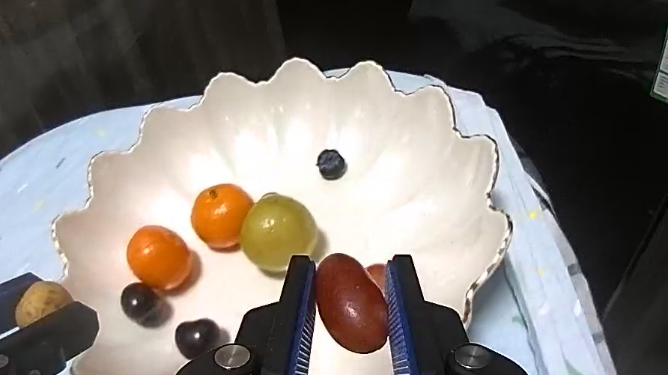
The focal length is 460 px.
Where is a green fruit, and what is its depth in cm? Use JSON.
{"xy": [278, 228], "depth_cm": 26.4}
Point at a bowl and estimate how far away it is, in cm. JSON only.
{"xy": [416, 188], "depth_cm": 30.4}
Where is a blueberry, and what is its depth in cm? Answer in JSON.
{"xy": [199, 336], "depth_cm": 23.4}
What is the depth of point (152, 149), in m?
0.338
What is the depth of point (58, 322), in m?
0.124
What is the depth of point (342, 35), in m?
0.597
